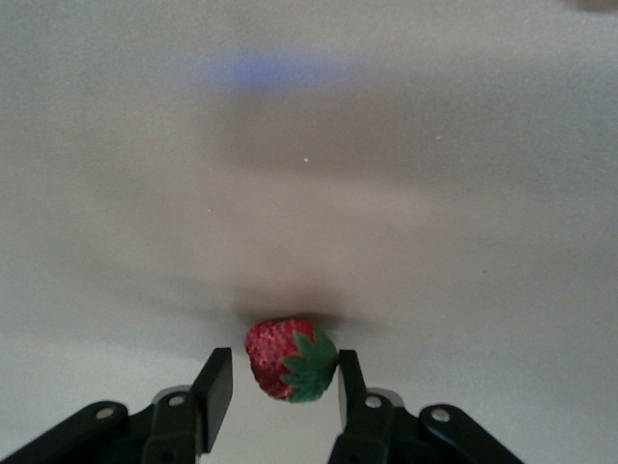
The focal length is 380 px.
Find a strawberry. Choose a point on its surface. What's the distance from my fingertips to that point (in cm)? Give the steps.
Where the fingertips would meet: at (286, 369), depth ≈ 16.4 cm
Strawberry: at (293, 355), depth ≈ 13.7 cm
Forward = object depth - fingertip depth = 13.7 - 16.4 = -2.7 cm
Right of the fingertips ≈ 0.4 cm
Down from the fingertips ≈ -1.5 cm
Straight-line distance = sqrt(forward^2 + right^2 + down^2) = sqrt((-2.7)^2 + 0.4^2 + (-1.5)^2) = 3.1 cm
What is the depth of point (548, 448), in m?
0.18
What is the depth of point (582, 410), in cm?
16.9
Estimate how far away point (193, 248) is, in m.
0.14
